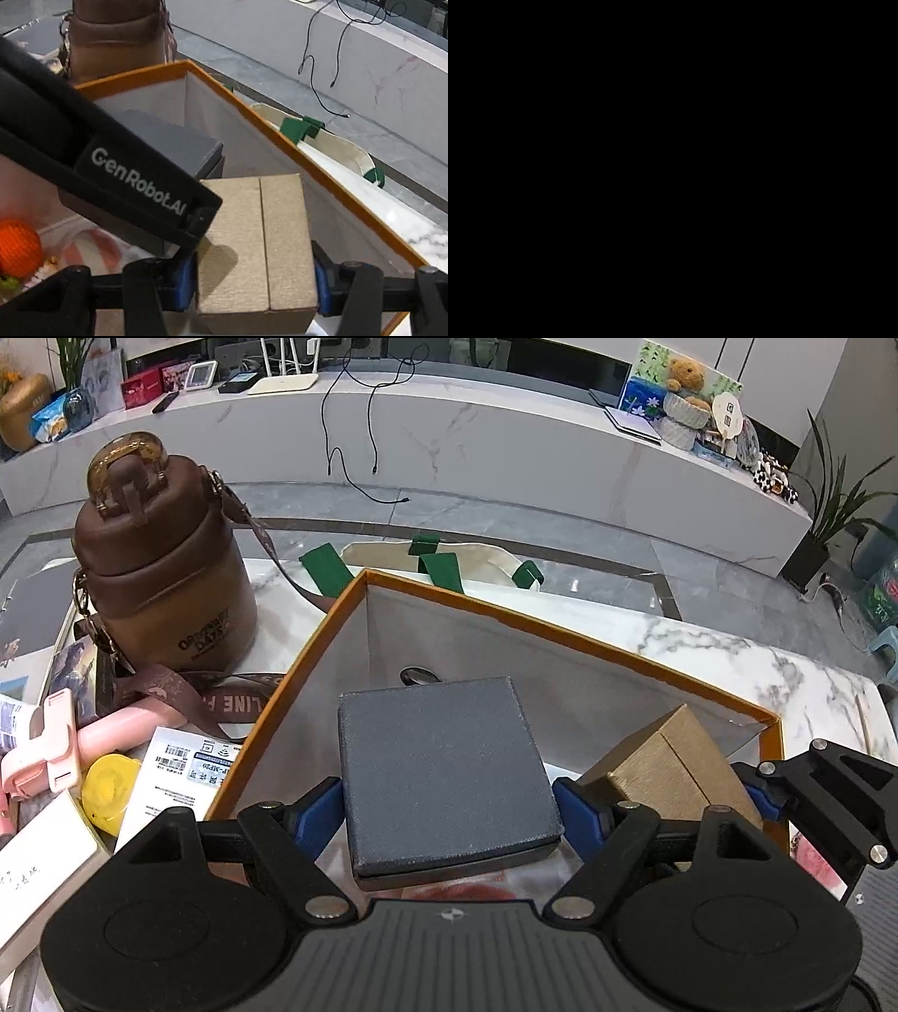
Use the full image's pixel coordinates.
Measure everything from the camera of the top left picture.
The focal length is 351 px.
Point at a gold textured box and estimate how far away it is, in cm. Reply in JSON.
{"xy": [257, 242], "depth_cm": 11.6}
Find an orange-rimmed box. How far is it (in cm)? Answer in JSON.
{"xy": [223, 93], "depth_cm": 22.2}
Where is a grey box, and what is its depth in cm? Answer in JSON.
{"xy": [185, 144], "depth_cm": 19.1}
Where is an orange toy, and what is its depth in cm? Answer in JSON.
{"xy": [18, 242], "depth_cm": 19.2}
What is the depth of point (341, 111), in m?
1.24
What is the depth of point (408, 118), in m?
1.13
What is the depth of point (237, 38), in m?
1.41
